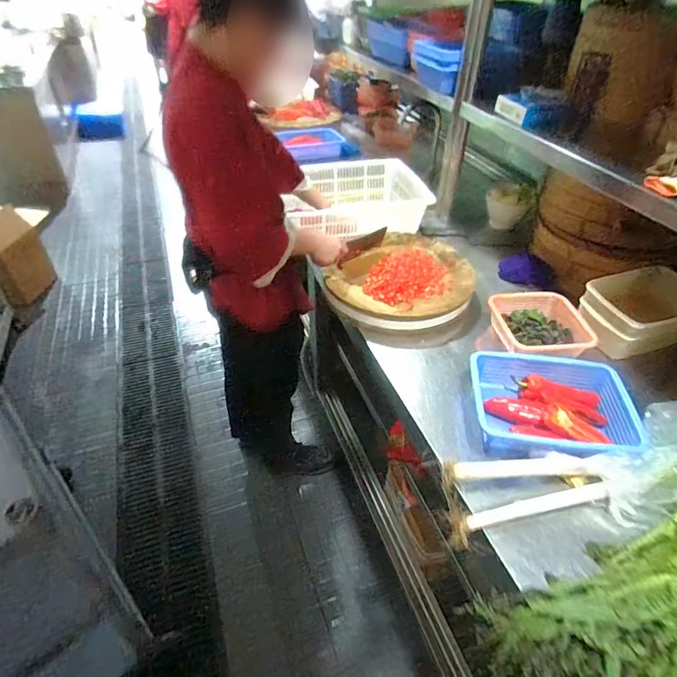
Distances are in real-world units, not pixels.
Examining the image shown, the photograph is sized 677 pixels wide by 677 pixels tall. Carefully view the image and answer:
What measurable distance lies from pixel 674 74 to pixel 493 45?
0.745 metres

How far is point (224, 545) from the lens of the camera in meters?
1.512

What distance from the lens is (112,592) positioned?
121.5 centimetres

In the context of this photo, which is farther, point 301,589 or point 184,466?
point 184,466

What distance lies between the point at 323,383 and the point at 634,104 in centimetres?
134.8

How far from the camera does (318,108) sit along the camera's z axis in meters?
2.220

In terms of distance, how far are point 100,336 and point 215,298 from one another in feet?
4.785

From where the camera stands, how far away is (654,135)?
3.707 ft

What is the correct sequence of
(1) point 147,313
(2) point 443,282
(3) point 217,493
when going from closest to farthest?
(2) point 443,282 → (3) point 217,493 → (1) point 147,313

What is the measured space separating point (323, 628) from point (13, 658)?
31.06 inches

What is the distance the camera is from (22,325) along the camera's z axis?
7.419 feet

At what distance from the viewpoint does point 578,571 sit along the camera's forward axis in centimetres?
70.8

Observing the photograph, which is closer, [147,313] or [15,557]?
[15,557]

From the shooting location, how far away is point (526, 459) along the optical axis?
2.737 ft

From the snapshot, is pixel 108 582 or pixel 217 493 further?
pixel 217 493

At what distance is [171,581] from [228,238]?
110.7cm

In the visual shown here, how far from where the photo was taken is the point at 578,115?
1106 millimetres

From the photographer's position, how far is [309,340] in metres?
1.800

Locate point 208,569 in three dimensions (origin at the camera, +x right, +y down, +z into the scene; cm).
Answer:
(-42.6, 76.1, 144.8)

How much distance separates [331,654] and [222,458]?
30.75 inches

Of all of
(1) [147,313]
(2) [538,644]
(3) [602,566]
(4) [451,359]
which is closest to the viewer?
(2) [538,644]

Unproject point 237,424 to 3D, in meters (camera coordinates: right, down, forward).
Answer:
(-0.391, 0.333, 1.705)

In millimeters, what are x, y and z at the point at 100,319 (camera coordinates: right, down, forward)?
(-1270, -102, 2351)
